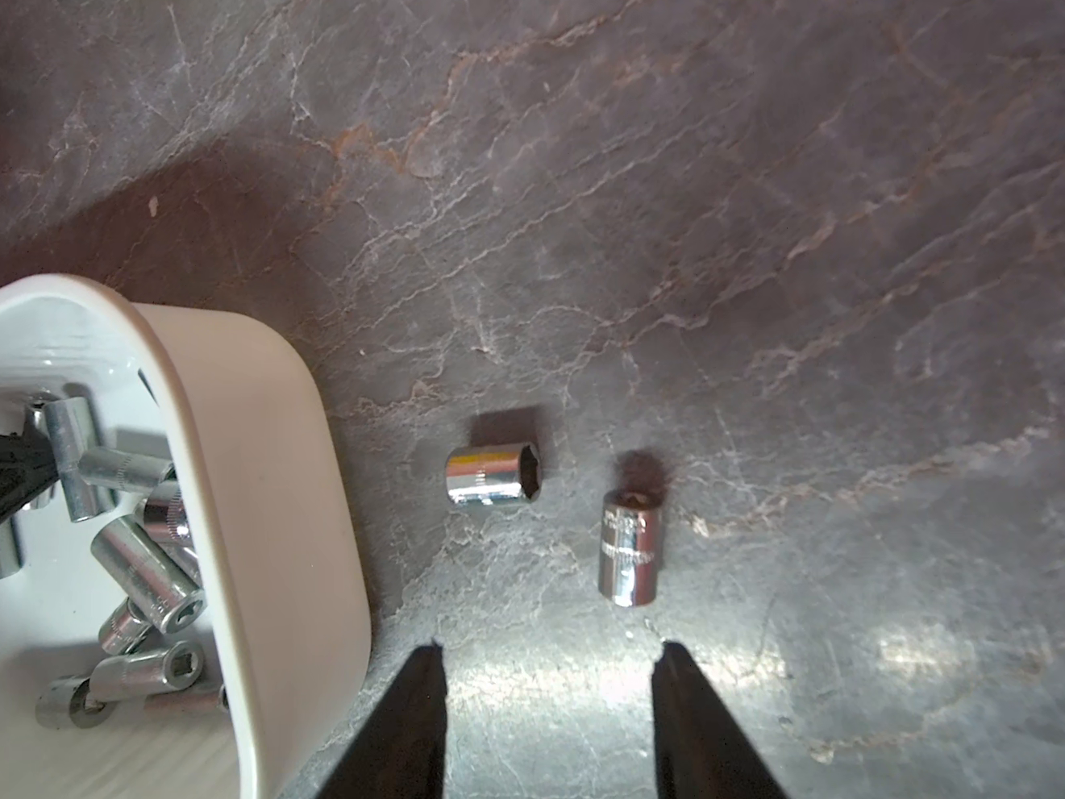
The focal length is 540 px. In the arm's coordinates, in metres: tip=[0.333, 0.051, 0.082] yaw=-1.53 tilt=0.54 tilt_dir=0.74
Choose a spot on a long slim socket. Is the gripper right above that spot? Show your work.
Long slim socket: pixel (166, 670)
Where the gripper would land: (619, 559)
Error right in the image ~ -0.179 m
Error up in the image ~ -0.068 m
Image right, in the arm's axes = (cos(yaw), sin(yaw)) = (cos(-1.53), sin(-1.53)) = (0.041, -0.999)
Image up, in the arm's axes = (-sin(yaw), cos(yaw)) = (0.999, 0.041)
Move = error right * image right + error up * image up = -0.179 * (0.041, -0.999) + (-0.068) * (0.999, 0.041) = (-0.075, 0.176) m
Goal = tip + move = (0.333, 0.051) + (-0.075, 0.176) = (0.258, 0.227) m
Length of the move = sqrt((-0.075)**2 + 0.176**2) = 0.191 m
Lined up (within 0.02 m)? 0.191 >= 0.02, so no
